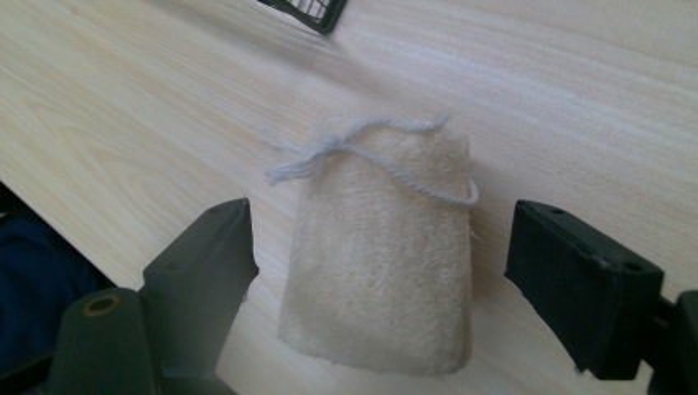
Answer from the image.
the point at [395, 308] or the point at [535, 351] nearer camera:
the point at [395, 308]
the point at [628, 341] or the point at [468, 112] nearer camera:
the point at [628, 341]
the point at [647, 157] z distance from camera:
127 mm
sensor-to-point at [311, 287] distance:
123 mm
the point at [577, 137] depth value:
135 mm
